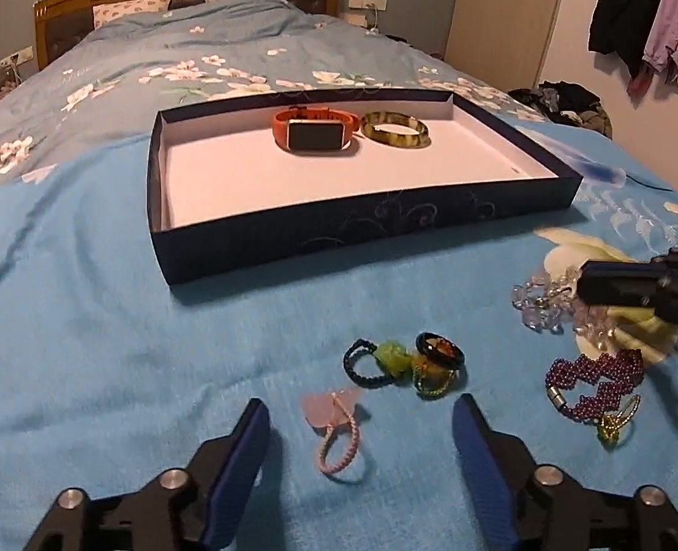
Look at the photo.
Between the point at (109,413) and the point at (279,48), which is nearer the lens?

The point at (109,413).

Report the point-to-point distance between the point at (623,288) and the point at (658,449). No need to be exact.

About 8 cm.

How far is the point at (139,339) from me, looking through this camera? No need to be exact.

About 15 cm.

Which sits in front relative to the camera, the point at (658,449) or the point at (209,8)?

The point at (658,449).

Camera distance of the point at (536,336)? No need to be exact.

About 17 cm.

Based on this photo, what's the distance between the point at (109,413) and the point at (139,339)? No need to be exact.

About 4 cm.

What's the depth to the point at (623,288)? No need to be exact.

About 15 cm.

